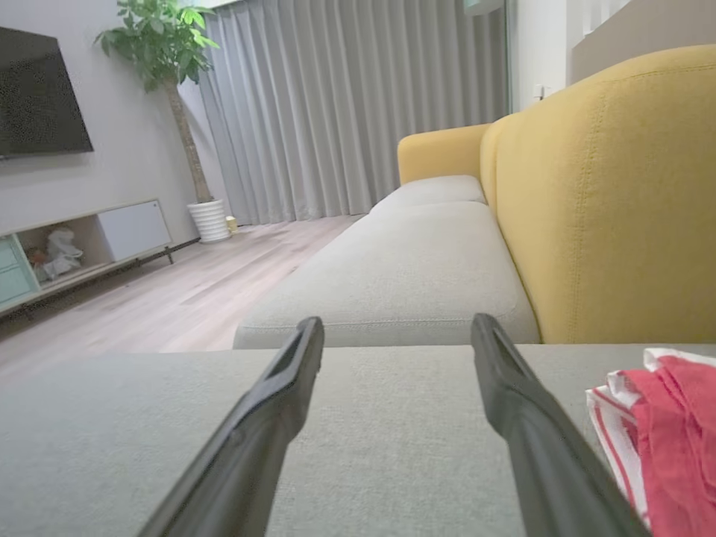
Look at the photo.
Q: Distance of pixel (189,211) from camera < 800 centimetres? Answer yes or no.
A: Yes.
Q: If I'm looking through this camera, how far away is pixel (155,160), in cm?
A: Approximately 331.4 centimetres.
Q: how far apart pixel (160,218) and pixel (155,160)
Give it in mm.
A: Approximately 745 millimetres.
